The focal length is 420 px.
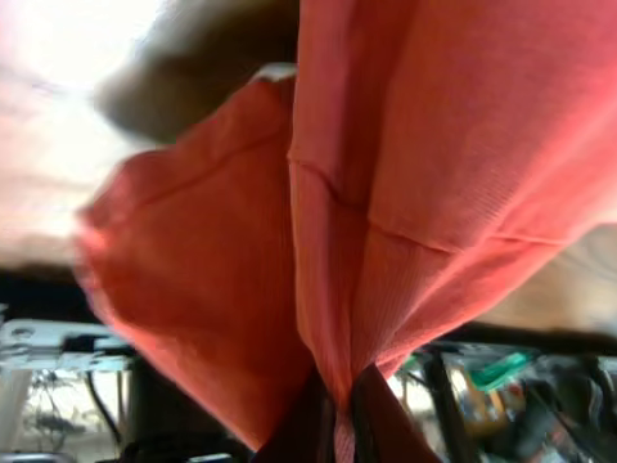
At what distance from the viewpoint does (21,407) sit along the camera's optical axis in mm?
256

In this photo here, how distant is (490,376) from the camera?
481 millimetres

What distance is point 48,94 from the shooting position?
0.162m

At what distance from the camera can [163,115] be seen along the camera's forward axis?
17.5 cm

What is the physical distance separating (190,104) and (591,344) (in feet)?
1.999

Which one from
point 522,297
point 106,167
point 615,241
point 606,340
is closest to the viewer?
point 106,167

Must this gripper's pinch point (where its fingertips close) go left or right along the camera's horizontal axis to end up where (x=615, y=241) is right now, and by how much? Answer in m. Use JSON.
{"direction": "right", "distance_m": 0.240}

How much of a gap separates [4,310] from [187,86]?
6.61 inches

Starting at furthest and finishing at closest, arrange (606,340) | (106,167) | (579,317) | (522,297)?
(606,340) → (579,317) → (522,297) → (106,167)

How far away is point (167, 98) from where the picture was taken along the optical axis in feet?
0.555

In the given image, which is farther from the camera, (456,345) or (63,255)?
(456,345)

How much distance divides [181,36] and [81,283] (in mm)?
175

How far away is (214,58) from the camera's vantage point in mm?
158

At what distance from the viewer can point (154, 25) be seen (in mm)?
146

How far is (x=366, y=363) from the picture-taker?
0.299ft

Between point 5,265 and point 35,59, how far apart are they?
0.447 feet

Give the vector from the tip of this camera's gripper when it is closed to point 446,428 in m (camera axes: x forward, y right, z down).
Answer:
(0.293, 0.125, 0.155)

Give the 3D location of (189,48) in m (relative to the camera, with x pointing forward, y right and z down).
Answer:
(0.154, -0.042, -0.066)

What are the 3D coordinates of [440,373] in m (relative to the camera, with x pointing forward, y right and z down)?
(0.407, 0.132, 0.142)

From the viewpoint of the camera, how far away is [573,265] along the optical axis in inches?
13.33

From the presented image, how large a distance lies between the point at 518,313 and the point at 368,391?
39.5 centimetres

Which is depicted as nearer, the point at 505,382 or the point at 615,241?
the point at 615,241

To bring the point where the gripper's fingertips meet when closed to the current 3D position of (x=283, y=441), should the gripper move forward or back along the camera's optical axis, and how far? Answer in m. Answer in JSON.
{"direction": "back", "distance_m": 0.036}

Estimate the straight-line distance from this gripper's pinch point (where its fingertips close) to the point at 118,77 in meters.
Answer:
0.136

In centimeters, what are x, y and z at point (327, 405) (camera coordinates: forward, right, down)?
(7.1, 0.3, 3.0)

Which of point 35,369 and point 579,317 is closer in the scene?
point 35,369

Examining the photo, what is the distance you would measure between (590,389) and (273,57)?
556 mm
